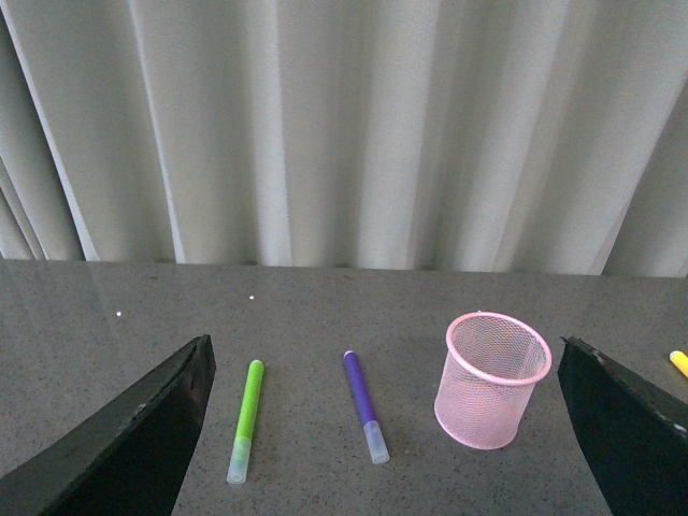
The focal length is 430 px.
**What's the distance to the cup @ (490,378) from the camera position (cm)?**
34.2 cm.

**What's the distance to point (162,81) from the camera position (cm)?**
49.8 cm.

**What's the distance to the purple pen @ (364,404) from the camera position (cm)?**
42.1 cm.

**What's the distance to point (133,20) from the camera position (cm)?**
46.0 cm.

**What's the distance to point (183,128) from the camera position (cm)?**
53.8 cm.

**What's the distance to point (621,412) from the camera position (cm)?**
7.9 cm.

